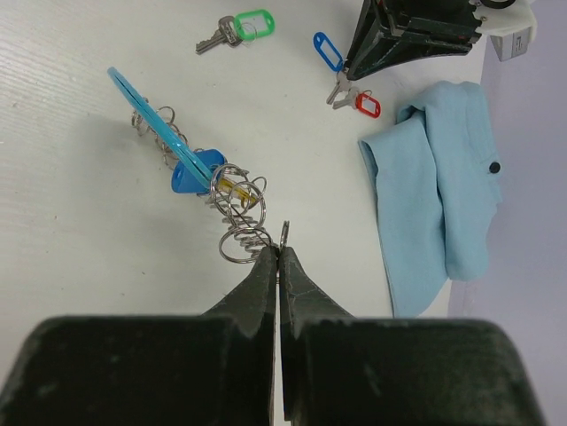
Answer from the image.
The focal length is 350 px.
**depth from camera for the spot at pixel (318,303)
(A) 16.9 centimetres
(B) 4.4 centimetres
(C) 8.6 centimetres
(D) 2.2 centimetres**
(C) 8.6 centimetres

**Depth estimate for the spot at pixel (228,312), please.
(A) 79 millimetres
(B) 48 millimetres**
(A) 79 millimetres

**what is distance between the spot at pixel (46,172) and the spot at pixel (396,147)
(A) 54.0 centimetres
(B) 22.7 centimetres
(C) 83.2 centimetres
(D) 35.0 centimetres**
(D) 35.0 centimetres

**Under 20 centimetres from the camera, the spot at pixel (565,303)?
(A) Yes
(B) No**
(B) No

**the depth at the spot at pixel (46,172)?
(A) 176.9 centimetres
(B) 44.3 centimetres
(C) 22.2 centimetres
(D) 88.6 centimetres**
(C) 22.2 centimetres

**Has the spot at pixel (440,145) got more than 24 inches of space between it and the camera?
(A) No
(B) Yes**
(A) No

